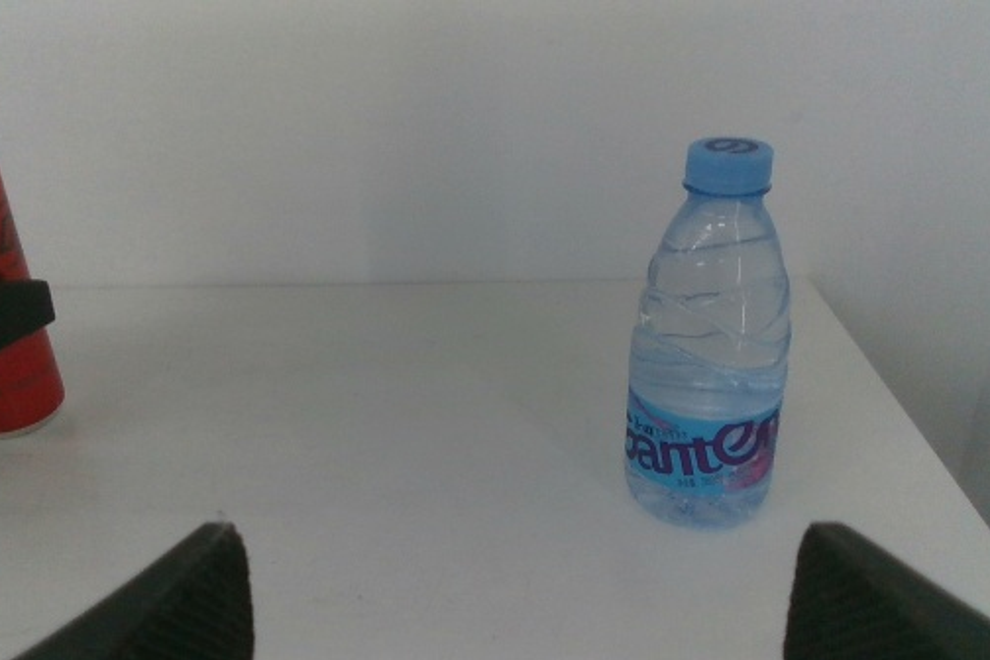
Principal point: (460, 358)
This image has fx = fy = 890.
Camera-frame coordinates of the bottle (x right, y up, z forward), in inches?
(4.0, 0.3, 14.2)

